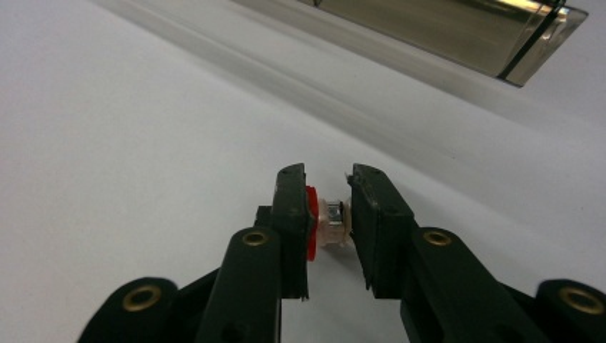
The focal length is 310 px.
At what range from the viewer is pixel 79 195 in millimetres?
142

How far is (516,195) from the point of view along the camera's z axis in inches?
4.77

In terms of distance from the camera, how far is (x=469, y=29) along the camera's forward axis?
0.090 meters

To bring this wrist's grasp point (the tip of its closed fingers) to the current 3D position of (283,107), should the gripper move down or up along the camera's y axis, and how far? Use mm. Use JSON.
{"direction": "up", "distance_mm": 39}

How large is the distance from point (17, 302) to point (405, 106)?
0.605ft

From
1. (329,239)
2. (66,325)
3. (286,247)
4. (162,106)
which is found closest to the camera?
(286,247)

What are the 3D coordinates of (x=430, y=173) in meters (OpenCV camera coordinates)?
(0.053, 0.001, 0.128)

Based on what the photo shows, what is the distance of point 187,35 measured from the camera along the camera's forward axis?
0.560 ft

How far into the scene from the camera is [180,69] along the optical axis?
16.3cm

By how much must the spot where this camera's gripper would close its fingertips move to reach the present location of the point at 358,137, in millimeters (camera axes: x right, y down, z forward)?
(16, -23, 25)

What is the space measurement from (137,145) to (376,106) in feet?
0.376

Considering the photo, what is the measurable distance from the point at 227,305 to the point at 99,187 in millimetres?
124

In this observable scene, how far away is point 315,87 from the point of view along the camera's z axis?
14.9 cm

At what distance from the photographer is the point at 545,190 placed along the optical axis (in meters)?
0.120

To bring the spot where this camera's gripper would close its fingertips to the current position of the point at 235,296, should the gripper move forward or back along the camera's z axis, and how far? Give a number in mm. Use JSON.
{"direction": "back", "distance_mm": 61}

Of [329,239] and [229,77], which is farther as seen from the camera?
[229,77]

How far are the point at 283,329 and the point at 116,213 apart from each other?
0.088 m

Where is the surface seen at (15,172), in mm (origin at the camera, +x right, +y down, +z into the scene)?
(-140, 0, 150)

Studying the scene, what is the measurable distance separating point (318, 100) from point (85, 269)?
125 millimetres

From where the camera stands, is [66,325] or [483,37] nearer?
[483,37]

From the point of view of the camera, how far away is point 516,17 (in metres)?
0.080

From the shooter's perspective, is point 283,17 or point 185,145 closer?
point 185,145

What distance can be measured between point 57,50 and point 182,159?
0.112 meters

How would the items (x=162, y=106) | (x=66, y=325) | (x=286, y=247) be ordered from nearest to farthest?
(x=286, y=247) < (x=66, y=325) < (x=162, y=106)

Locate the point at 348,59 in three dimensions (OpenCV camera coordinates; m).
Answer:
(0.023, -0.056, 0.153)

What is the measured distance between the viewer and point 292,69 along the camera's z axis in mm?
155

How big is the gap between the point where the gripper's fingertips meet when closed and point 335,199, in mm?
16
